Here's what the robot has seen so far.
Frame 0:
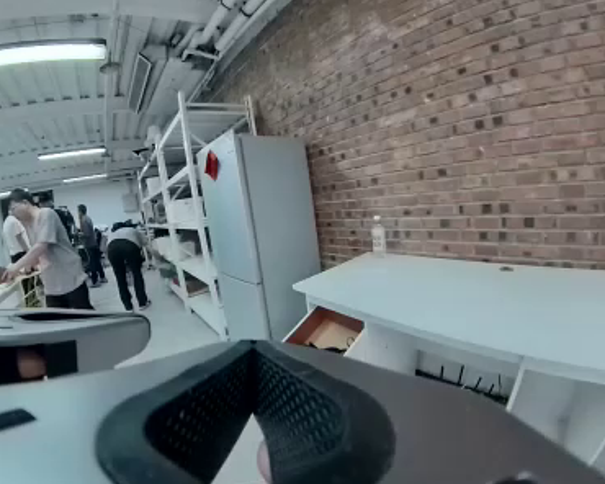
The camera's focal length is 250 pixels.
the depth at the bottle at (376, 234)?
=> 1.26m
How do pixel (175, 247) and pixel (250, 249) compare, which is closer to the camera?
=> pixel (250, 249)
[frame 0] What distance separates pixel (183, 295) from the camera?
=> 2.34m
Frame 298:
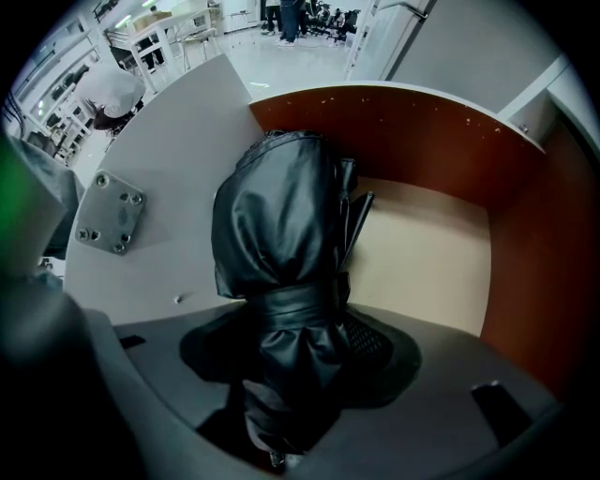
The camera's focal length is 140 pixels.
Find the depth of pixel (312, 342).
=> 0.08m
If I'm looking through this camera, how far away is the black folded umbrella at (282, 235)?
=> 0.09m
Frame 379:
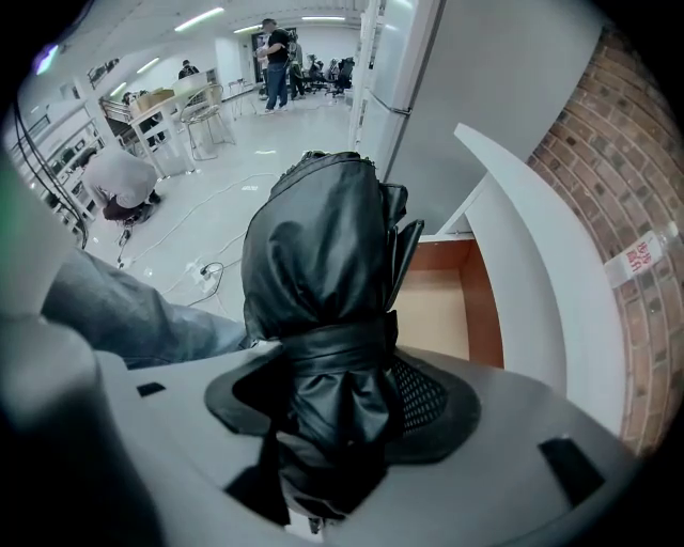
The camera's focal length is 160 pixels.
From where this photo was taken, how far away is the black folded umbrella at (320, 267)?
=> 0.07m
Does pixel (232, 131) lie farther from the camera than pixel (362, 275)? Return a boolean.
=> true
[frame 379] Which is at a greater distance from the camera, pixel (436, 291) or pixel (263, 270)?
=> pixel (436, 291)
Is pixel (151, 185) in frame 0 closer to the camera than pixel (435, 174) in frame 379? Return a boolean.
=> false
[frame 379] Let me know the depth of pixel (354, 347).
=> 0.07m
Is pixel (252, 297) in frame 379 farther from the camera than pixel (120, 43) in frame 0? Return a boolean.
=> false
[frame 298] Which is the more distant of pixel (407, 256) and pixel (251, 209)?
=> pixel (407, 256)
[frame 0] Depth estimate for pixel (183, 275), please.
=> 2.31m
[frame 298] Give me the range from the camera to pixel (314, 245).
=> 0.08m
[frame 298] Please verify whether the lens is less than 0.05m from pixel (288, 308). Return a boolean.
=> false
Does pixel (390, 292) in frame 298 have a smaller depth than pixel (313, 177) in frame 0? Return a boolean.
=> true
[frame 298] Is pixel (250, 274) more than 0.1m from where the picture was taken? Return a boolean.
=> false
